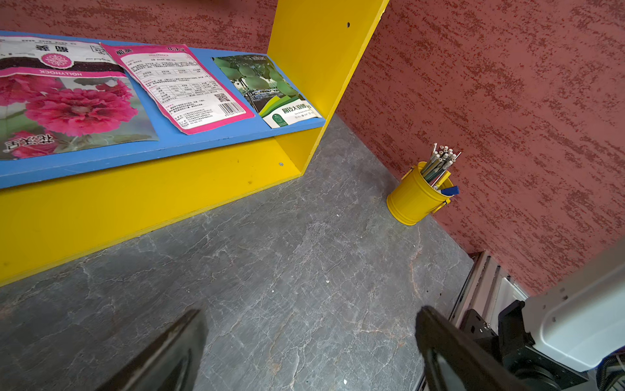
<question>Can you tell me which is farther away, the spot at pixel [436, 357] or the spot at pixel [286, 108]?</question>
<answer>spot at pixel [286, 108]</answer>
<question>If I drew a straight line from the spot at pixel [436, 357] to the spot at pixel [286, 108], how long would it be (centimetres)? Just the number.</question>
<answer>34.0</answer>
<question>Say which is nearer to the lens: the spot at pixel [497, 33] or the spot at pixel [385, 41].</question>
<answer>spot at pixel [497, 33]</answer>
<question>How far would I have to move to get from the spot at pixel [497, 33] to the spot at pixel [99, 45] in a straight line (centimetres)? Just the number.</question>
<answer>69.5</answer>
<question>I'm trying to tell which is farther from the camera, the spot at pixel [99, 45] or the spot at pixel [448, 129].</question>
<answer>spot at pixel [448, 129]</answer>
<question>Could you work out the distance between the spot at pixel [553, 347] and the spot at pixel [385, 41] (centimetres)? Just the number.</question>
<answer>67.1</answer>
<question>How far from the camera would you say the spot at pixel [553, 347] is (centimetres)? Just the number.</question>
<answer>23.6</answer>
